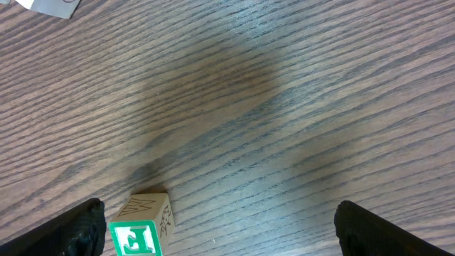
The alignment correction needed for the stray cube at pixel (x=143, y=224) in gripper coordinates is 5 centimeters left and 4 centimeters down.
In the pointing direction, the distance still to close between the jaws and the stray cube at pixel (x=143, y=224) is 3 centimeters.
